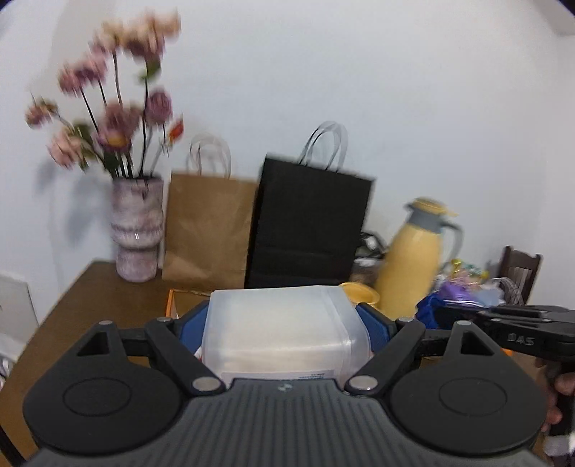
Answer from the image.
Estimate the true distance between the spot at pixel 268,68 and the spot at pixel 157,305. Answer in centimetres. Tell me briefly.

Close to 60.1 cm.

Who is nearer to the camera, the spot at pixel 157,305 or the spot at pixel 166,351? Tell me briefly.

The spot at pixel 166,351.

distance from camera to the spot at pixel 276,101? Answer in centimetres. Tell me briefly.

Roughly 59.1 cm.

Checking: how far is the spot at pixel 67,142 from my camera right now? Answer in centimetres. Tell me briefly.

The camera is 34.0 cm from the spot at pixel 67,142.

